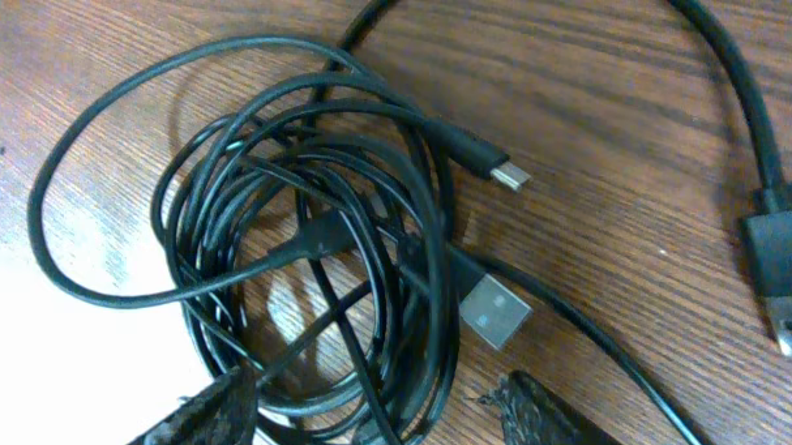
- Does aligning the hand with the plug seen at 771,229 involve moving right?
= Yes
- Vertical offset of the plug seen at 771,229 w.r.t. gripper axis, tool frame. Give it in millimetres. Leave out the unit. Use signs: + is down.
= -36
- How far forward of the tool tip is the plug seen at 771,229, along the tool axis in millimetres? Leave out the unit.
= 7
